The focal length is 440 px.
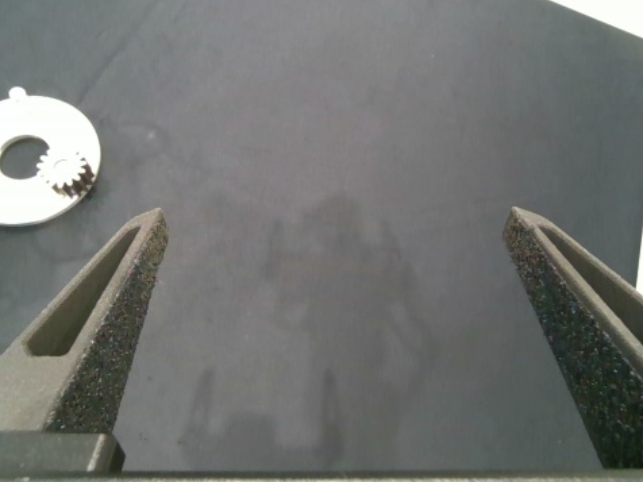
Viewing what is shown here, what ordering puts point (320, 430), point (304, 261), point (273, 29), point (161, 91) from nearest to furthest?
point (320, 430), point (304, 261), point (161, 91), point (273, 29)

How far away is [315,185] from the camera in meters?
0.457

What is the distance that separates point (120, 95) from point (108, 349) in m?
0.447

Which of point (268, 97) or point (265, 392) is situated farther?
point (268, 97)

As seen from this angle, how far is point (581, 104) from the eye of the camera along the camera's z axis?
0.555 m

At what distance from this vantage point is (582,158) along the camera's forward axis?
526 millimetres

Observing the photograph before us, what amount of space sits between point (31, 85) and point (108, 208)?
0.169 meters

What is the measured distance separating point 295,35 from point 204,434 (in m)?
0.442

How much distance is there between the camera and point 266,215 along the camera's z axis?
0.437 meters

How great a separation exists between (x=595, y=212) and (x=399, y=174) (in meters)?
0.225

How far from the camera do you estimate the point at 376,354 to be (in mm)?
408

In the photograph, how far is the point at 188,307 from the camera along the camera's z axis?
393mm

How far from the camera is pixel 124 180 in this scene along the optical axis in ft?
1.391

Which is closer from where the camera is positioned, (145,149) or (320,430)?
(320,430)

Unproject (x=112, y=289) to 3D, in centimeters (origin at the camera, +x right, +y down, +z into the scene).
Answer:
(-4.4, 1.0, 9.0)

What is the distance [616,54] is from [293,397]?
59.9 cm

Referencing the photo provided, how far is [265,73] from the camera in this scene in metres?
0.495

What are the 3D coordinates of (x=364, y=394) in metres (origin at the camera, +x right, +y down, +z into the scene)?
(0.037, 0.138, 0.394)

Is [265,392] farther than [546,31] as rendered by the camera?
No

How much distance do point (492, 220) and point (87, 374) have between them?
0.462 m

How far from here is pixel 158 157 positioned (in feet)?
1.439

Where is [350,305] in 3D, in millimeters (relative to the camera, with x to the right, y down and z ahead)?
(27, 62, 420)

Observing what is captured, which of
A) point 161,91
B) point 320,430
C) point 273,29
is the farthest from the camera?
point 273,29
